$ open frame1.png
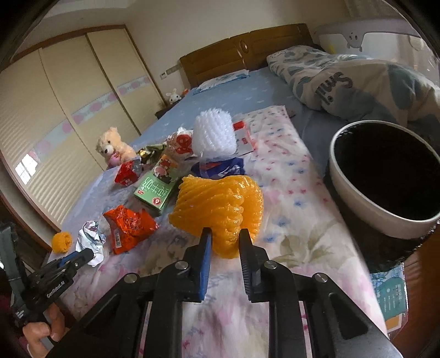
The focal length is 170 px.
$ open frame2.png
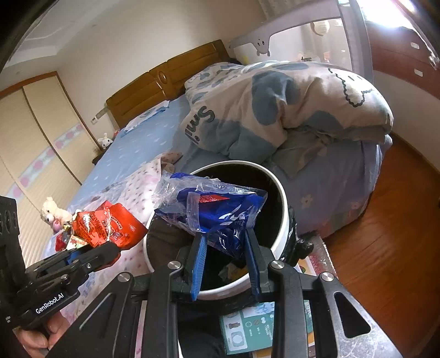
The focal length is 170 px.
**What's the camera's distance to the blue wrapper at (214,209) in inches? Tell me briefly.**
Around 4.5 inches.

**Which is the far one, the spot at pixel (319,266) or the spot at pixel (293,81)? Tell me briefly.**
My answer is the spot at pixel (319,266).

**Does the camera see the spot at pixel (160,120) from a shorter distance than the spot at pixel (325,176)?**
no

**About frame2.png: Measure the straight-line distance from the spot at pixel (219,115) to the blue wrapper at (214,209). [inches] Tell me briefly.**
Close to 13.0 inches.

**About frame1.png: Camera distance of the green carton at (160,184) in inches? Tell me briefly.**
That's 9.6 inches.

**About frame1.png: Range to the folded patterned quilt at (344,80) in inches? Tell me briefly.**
About 10.9 inches.

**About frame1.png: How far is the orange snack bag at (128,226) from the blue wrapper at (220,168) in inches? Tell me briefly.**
Best guess: 6.2 inches.

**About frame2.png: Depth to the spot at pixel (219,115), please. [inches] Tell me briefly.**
It's roughly 15.0 inches from the lens.

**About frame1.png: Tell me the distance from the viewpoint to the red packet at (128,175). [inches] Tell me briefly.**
14.8 inches or so.

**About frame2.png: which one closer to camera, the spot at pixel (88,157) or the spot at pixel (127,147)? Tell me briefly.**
The spot at pixel (127,147) is nearer the lens.

